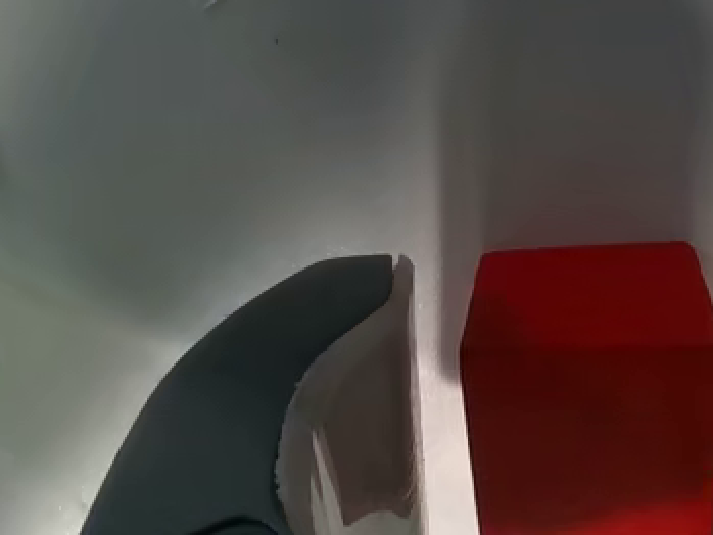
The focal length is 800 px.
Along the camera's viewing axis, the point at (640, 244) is 0.149 m out.
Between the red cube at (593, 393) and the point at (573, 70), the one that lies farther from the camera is the point at (573, 70).
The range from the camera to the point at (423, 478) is 0.183 m.
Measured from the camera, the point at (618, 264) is 0.141 m away.
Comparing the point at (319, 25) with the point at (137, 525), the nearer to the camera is the point at (137, 525).
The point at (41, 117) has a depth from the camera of 0.167 m.
